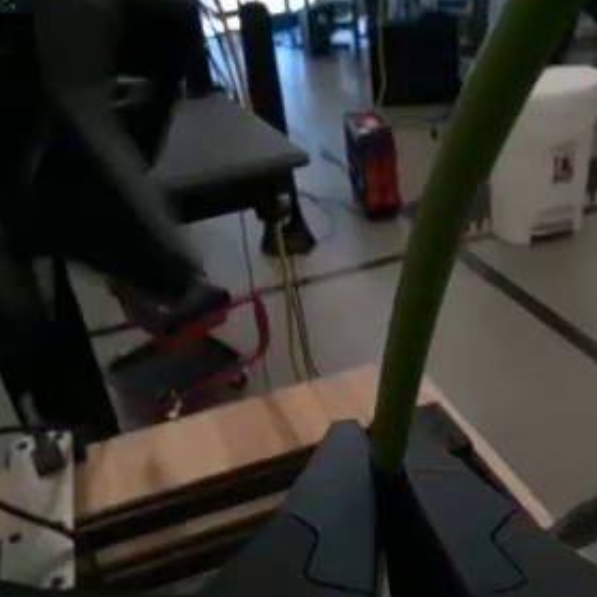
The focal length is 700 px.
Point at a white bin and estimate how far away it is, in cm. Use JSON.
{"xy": [557, 148], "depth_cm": 257.8}
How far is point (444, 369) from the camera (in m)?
2.13
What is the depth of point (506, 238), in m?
2.85
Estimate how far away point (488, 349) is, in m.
2.19
